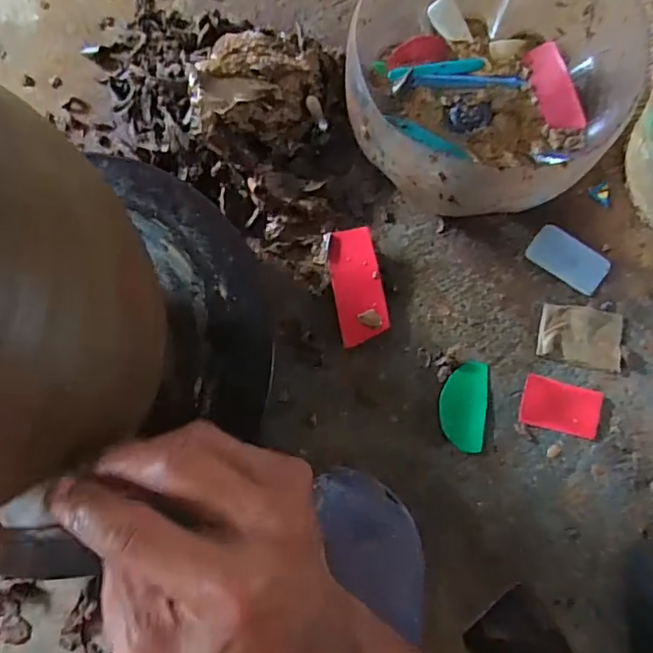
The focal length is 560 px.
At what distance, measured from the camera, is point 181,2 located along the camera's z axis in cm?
60.2

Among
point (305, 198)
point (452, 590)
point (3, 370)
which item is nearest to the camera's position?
point (3, 370)

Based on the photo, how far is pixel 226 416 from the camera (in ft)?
1.464

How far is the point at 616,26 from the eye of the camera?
507 millimetres

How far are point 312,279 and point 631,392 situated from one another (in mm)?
325

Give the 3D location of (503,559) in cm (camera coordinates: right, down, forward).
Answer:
(16.1, 21.2, 50.9)

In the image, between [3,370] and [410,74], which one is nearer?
[3,370]

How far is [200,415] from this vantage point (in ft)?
1.458

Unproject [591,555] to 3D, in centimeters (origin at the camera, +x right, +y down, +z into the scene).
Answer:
(24.1, 20.8, 50.8)

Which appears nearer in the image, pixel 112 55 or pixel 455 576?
pixel 455 576

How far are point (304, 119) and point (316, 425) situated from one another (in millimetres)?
299

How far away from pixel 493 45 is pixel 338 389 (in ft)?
1.276

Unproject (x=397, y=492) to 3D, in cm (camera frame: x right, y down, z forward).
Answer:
(6.6, 15.4, 52.0)

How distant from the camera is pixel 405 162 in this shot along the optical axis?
46.2 cm

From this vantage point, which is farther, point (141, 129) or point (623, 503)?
point (141, 129)

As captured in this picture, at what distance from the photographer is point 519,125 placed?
56.7cm

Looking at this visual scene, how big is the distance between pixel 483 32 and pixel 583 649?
600mm

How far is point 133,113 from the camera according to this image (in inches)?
22.50

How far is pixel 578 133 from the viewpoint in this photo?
1.806 ft

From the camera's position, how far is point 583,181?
0.573 meters

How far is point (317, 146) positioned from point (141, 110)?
0.182m

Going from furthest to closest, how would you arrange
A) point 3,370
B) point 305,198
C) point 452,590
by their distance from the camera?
point 305,198 → point 452,590 → point 3,370

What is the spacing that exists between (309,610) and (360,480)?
0.842ft
